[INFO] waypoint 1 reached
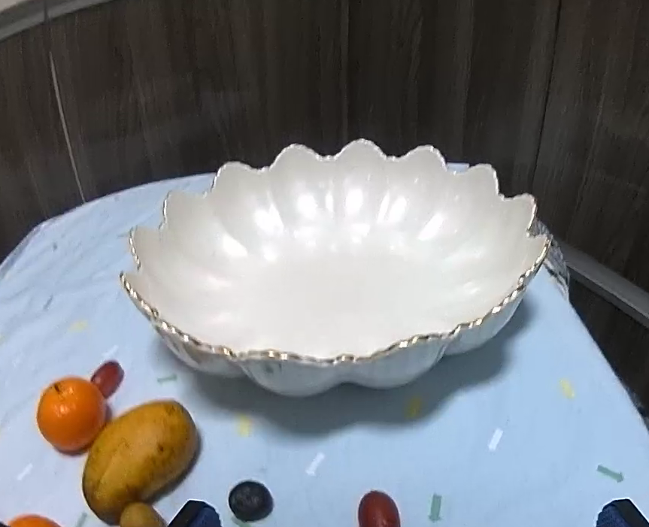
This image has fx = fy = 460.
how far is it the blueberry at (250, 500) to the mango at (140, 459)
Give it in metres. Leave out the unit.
0.059

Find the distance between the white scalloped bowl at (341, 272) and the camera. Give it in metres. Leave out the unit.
0.358

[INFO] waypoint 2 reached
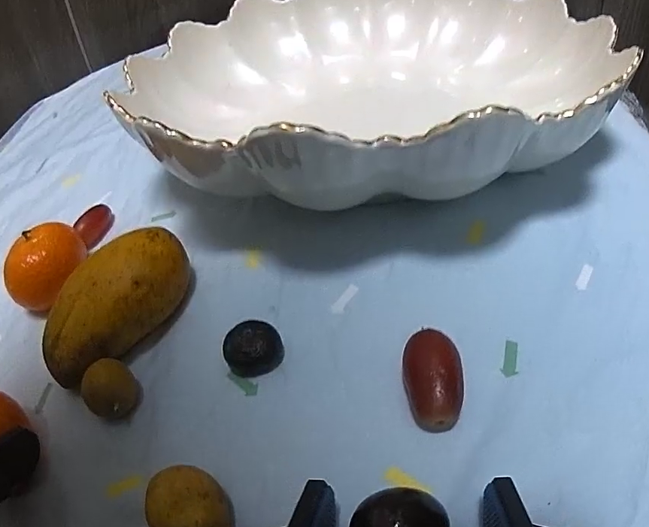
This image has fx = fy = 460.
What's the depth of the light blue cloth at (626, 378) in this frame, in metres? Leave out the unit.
0.131

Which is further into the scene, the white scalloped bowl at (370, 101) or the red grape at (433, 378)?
white scalloped bowl

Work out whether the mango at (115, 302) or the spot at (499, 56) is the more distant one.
spot at (499, 56)

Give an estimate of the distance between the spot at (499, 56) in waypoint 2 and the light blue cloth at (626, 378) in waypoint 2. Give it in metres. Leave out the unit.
0.245

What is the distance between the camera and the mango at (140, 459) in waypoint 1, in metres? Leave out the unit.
0.202

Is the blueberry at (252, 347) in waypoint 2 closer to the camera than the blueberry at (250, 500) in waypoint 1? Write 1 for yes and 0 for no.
1

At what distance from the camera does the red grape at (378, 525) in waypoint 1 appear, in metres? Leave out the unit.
0.176

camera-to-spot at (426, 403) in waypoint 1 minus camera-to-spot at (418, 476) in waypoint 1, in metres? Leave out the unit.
0.039

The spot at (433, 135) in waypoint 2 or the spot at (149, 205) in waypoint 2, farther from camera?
spot at (149, 205) in waypoint 2

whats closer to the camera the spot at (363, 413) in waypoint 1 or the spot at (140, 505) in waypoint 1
spot at (140, 505) in waypoint 1

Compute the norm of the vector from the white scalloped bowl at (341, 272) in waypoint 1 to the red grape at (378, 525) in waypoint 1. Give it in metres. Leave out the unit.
0.211

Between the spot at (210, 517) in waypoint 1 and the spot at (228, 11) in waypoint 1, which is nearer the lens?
spot at (210, 517) in waypoint 1

